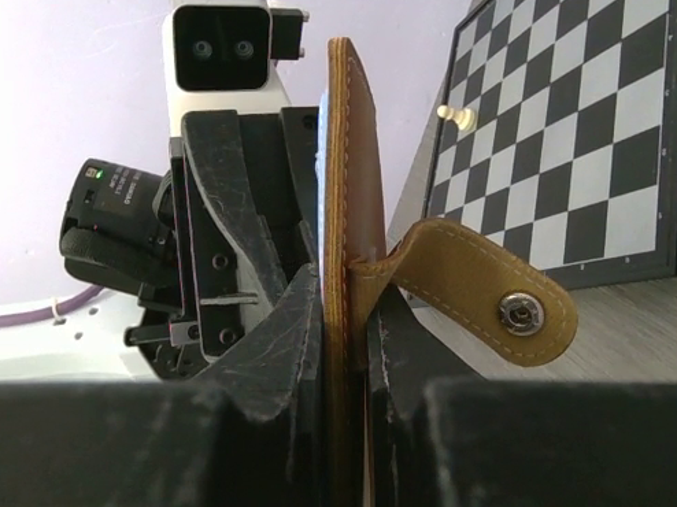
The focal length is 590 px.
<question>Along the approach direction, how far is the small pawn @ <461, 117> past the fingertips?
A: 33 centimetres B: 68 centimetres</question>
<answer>A</answer>
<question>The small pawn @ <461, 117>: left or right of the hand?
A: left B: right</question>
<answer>B</answer>
